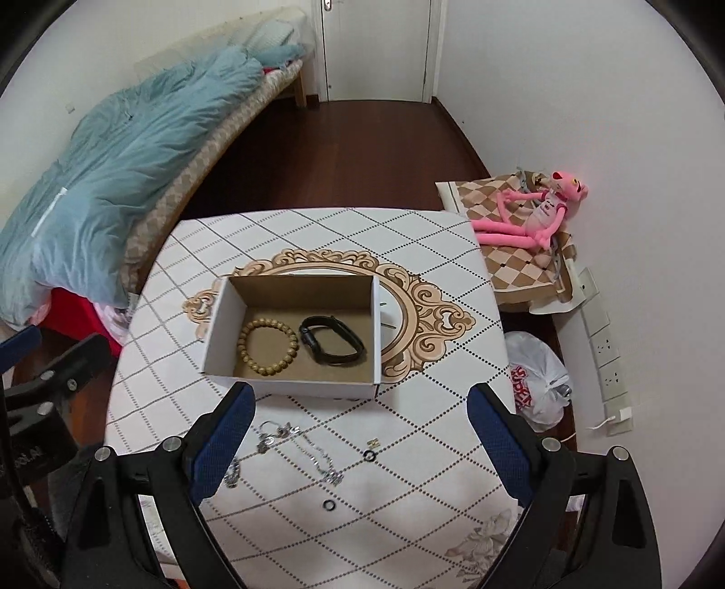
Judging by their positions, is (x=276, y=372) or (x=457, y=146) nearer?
(x=276, y=372)

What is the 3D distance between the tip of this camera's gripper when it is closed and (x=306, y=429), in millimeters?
191

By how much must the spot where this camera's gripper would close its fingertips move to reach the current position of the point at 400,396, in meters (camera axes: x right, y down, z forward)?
(0.044, 0.062, 0.172)

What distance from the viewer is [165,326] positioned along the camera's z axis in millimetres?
345

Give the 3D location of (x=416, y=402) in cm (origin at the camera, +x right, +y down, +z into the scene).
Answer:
(6.2, 10.5, 29.7)

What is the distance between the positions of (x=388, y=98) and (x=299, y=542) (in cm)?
258.1

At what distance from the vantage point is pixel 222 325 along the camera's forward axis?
29.0 centimetres

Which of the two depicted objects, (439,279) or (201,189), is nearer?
(439,279)

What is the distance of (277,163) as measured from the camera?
132.8cm

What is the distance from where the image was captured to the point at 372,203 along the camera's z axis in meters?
1.139

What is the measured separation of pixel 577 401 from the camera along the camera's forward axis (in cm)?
57.6

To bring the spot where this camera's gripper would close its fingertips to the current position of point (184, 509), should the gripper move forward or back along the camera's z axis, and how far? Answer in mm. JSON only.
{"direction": "back", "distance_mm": 86}

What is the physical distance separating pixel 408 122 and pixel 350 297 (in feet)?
6.070

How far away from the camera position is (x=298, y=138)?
148.7 centimetres

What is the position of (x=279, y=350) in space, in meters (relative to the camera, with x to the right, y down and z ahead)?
(-0.098, 0.051, 0.327)

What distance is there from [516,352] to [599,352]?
0.241 metres

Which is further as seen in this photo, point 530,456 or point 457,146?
point 457,146

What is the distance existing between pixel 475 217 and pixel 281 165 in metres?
1.076

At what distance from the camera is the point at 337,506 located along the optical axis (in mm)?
238

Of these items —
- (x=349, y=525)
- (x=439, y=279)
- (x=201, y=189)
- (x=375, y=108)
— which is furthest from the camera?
(x=375, y=108)

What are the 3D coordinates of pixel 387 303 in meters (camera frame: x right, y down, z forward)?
(0.035, -0.006, 0.361)

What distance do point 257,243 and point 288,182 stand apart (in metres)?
0.967

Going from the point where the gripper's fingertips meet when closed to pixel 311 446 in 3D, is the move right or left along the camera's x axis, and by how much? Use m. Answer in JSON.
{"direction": "left", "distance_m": 0.054}

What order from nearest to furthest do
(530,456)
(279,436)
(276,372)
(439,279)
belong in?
1. (530,456)
2. (279,436)
3. (276,372)
4. (439,279)

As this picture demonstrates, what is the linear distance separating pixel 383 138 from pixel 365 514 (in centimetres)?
174.1

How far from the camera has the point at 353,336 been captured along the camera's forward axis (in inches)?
12.47

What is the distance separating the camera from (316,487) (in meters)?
0.249
